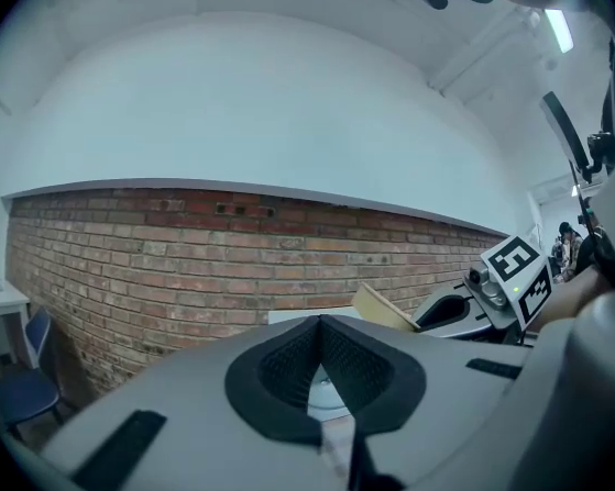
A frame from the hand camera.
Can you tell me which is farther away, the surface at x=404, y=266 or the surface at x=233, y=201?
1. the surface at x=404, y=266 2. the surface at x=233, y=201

1

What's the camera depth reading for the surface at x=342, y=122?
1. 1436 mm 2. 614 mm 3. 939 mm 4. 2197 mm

2

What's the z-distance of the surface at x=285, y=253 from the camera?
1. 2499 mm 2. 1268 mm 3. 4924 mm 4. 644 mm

4

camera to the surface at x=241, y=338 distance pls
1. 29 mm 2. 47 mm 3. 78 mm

3

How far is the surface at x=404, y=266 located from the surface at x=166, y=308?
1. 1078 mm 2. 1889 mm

1

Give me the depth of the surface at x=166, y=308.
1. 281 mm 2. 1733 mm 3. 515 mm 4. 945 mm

3

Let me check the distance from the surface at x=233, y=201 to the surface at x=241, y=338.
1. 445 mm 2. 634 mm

2

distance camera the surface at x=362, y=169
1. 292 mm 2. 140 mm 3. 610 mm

3

